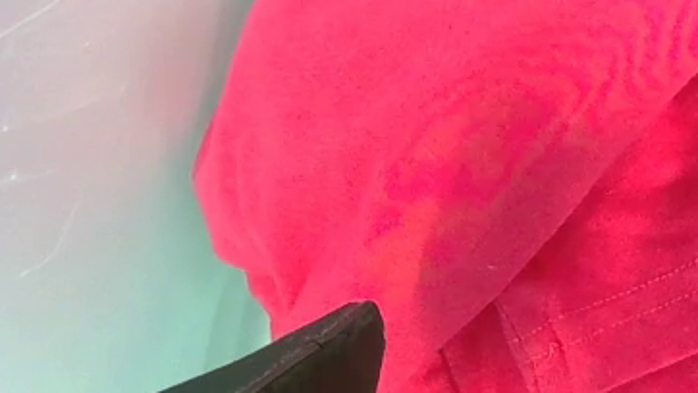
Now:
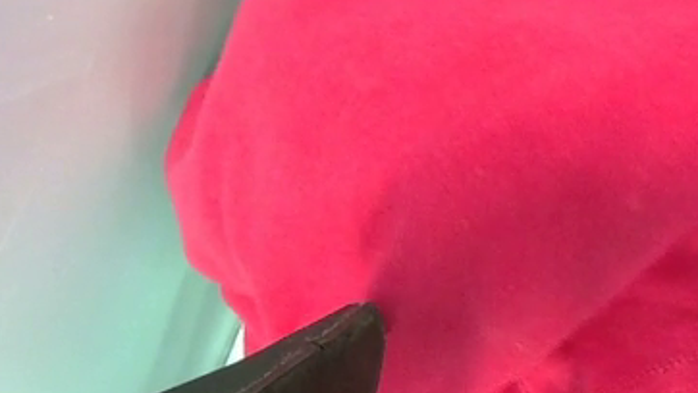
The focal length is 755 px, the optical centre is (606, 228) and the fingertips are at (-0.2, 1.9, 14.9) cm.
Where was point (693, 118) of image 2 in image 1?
[616, 45]
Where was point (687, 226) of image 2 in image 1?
[624, 141]
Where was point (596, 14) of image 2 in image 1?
out of view
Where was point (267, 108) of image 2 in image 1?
[268, 98]
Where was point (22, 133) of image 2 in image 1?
[69, 144]
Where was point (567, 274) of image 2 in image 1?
[525, 197]
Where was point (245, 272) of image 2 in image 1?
[261, 243]
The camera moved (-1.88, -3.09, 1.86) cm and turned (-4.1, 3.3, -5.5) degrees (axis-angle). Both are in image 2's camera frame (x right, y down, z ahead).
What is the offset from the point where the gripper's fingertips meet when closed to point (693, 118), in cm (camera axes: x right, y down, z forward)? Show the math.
Same point in image 1: (616, 45)
Lens distortion: small
With the camera's turn undone = (616, 45) rotated by (4.1, -3.3, 5.5) degrees = (593, -14)
Disparity in y = -14 − 118 = -132 px
Pixels from centre = -14 − 228 = -242 px
Depth = (focal length × move down − pixels from centre × move ahead) / disparity = (755 × (-3.09) − (-242) × 1.86) / (-132) = (-2332.95 − (-450.12)) / (-132) = -1882.83 / (-132) = 14.3 cm
Right of the camera = (x − centre x) × depth / focal length = (693 − 606) × 14.3 / 755 = 1.6 cm
Down from the camera = (y − centre y) × depth / focal length = (118 − 228) × 14.3 / 755 = -2.1 cm
Offset = (right, down, depth) − fingertips = (1.6, -2.1, 14.3) − (-0.2, 1.9, 14.9) = (1.8, -4.0, -0.6) cm
Between the fingers? no
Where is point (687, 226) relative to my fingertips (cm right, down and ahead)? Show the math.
Same point in image 1: (624, 141)
Lens distortion: small
With the camera's turn undone = (624, 141) rotated by (4.1, -3.3, 5.5) degrees = (591, 86)
Disparity in y = 86 − 226 = -140 px
Pixels from centre = 86 − 228 = -142 px
Depth = (focal length × move down − pixels from centre × move ahead) / disparity = (755 × (-3.09) − (-142) × 1.86) / (-140) = (-2332.95 − (-264.12)) / (-140) = -2068.83 / (-140) = 14.8 cm
Right of the camera = (x − centre x) × depth / focal length = (687 − 606) × 14.8 / 755 = 1.6 cm
Down from the camera = (y − centre y) × depth / focal length = (226 − 228) × 14.8 / 755 = 0.0 cm
Offset = (right, down, depth) − fingertips = (1.6, 0.0, 14.8) − (-0.2, 1.9, 14.9) = (1.8, -1.9, -0.1) cm
Between the fingers? maybe
